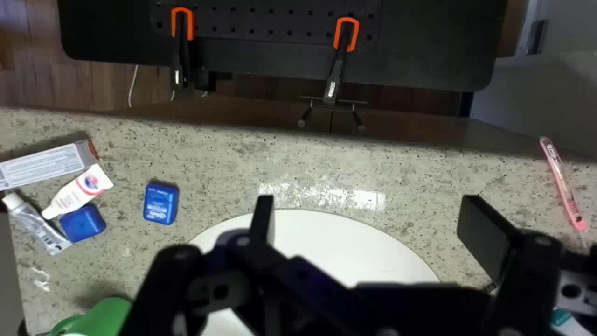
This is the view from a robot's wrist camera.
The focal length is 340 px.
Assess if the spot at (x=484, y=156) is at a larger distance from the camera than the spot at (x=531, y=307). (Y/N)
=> Y.
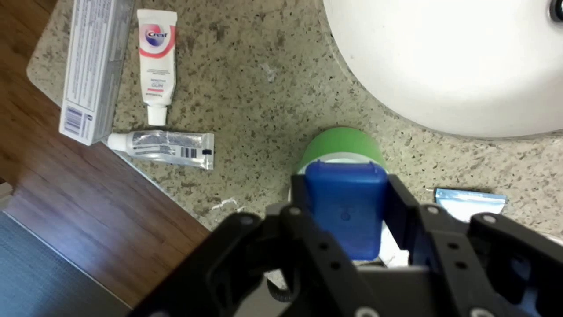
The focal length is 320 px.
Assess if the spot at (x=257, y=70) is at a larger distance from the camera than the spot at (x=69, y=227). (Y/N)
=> N.
